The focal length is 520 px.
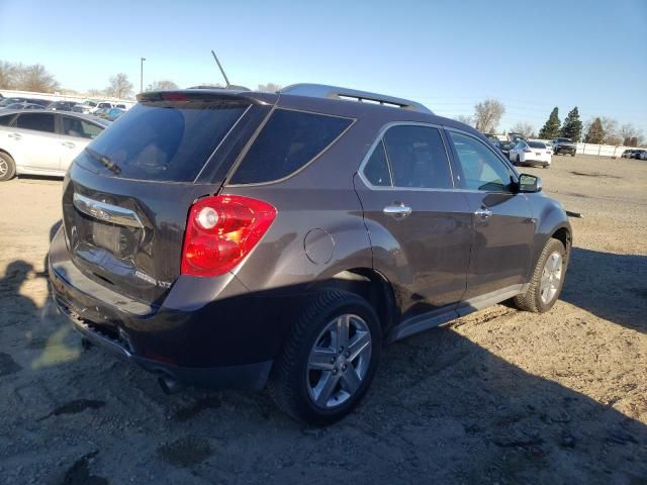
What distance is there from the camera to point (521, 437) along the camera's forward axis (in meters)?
3.04

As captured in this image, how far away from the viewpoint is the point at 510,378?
377 cm

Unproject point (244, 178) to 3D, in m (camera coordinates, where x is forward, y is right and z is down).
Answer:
(2.58, -0.39, -0.32)

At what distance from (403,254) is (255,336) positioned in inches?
45.0

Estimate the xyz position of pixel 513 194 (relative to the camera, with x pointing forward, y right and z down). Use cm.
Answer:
(448, 163, -41)

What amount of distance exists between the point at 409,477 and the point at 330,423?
567 mm

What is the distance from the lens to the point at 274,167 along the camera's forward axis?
8.88 ft

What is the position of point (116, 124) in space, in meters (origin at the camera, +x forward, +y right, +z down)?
(3.35, -1.32, -0.75)

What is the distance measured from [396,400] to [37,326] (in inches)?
107

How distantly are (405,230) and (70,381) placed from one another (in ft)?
7.44

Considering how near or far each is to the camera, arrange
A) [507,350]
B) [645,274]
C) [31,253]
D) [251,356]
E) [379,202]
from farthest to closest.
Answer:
[645,274] > [31,253] > [507,350] > [379,202] > [251,356]

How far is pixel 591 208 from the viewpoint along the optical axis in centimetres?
1389

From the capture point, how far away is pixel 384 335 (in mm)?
3406

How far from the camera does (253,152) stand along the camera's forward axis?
266cm

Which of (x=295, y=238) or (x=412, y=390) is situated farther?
(x=412, y=390)

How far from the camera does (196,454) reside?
267cm

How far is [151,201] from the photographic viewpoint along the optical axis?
255 centimetres

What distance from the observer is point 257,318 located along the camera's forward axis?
8.32 ft

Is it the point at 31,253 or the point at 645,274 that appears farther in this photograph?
the point at 645,274

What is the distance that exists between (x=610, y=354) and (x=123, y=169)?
399 centimetres

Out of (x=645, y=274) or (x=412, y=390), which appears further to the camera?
(x=645, y=274)

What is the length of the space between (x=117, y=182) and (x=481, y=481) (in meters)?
2.42

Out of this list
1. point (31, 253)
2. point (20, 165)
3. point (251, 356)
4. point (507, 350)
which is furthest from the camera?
point (20, 165)
